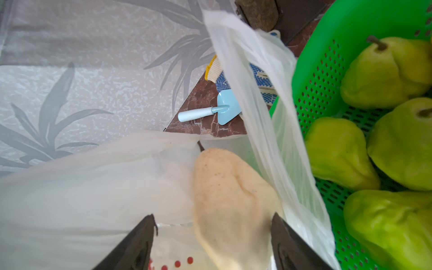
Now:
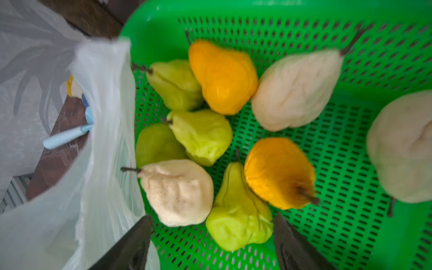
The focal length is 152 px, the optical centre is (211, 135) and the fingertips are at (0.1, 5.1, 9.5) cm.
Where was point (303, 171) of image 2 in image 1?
out of view
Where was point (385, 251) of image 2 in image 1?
out of view
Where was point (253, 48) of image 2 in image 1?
out of view
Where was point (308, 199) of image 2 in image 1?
out of view
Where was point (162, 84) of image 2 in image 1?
[389, 65]
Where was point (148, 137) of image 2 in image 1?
[338, 131]
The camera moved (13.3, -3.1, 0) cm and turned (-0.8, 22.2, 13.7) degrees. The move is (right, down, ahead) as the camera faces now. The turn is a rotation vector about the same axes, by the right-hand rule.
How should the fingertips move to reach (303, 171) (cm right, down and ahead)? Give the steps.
Same point in image 1: out of view, so can't triangulate
Depth by eye ≈ 13.9 cm
Right of the camera ≈ 8.5 cm
Down from the camera ≈ 3.0 cm
Offset = (right, down, depth) - fingertips = (8.5, 3.0, 13.9) - (0.1, 5.1, 9.5) = (8.4, -2.1, 4.4) cm
Between the fingers? no
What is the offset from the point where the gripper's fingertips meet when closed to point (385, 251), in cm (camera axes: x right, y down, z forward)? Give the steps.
Same point in image 1: out of view, so can't triangulate
Depth by eye ≈ 15.5 cm
Right of the camera ≈ 17.8 cm
Down from the camera ≈ 11.0 cm
Offset = (right, down, depth) - fingertips = (17.8, 11.0, 15.5) - (0.1, 5.1, 9.5) = (17.7, 5.9, 6.0) cm
Between the fingers? no
